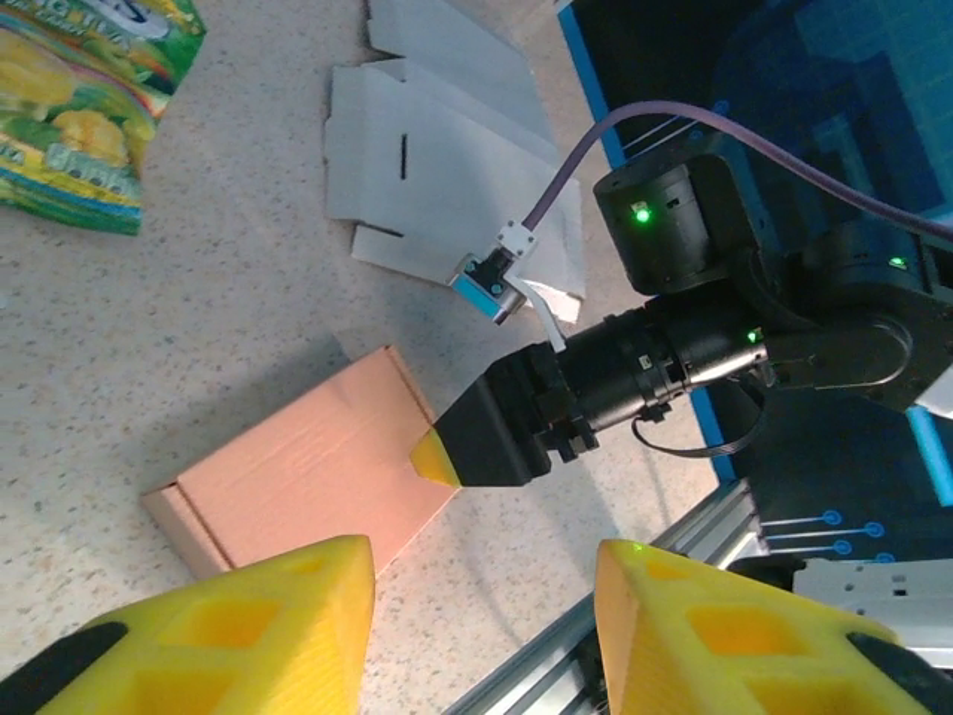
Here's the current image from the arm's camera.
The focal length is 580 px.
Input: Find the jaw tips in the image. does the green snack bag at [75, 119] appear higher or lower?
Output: higher
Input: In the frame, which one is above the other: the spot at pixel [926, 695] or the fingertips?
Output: the fingertips
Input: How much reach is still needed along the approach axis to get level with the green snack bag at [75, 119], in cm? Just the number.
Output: 21.7
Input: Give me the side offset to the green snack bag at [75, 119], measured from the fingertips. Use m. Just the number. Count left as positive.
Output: 0.192
